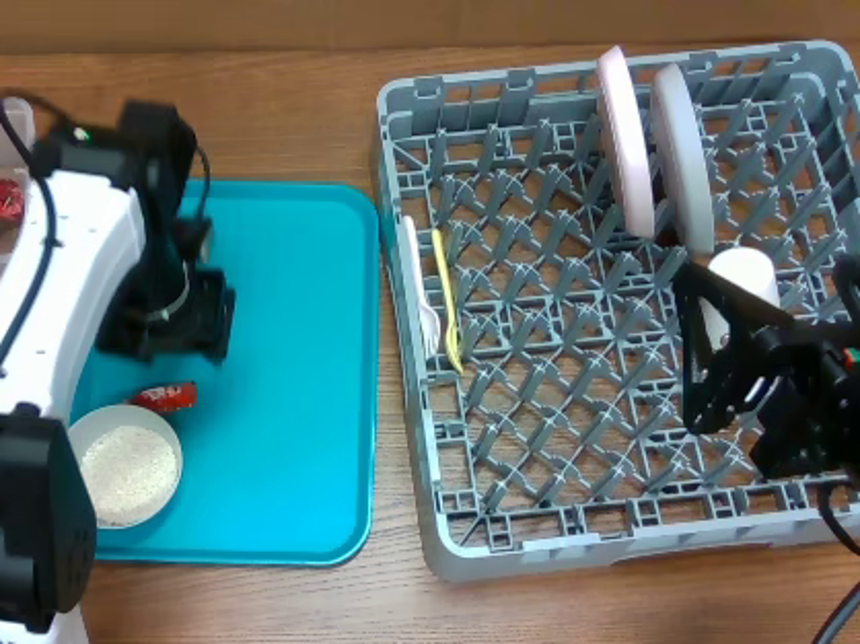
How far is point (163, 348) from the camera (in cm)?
75.7
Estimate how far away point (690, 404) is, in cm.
42.1
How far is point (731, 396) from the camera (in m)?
0.392
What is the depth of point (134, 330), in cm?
74.3
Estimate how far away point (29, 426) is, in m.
0.462
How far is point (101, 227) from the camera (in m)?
0.554
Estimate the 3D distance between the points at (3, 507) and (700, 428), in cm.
33.3
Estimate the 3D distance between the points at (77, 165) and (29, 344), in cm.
14.0
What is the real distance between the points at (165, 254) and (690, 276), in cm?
38.4
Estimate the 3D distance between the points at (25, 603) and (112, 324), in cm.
30.0
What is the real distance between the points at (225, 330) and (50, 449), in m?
0.318
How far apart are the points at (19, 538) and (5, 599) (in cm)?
4.5
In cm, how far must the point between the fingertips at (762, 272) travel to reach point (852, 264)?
4.8
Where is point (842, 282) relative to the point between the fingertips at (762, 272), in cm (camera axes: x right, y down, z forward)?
4.6, 0.4, 1.2
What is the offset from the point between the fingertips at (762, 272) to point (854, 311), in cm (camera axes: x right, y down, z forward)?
4.9, 1.9, 0.6
